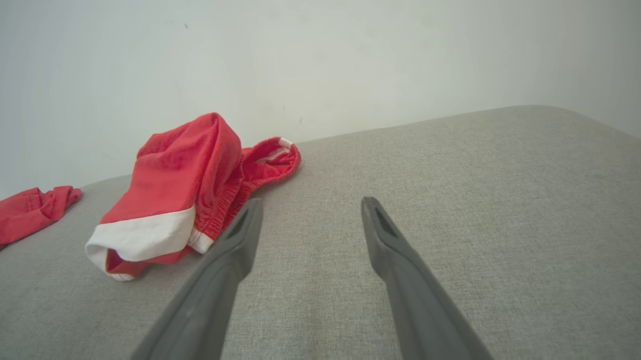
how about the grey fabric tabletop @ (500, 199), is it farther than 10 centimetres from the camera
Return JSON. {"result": true}
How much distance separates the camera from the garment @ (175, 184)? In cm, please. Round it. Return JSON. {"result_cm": 22}
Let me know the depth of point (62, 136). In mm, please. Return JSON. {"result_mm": 673}
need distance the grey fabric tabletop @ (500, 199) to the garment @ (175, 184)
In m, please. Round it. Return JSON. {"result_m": 0.29}
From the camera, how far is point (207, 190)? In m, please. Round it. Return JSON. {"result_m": 0.21}
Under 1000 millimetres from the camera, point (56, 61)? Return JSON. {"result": true}
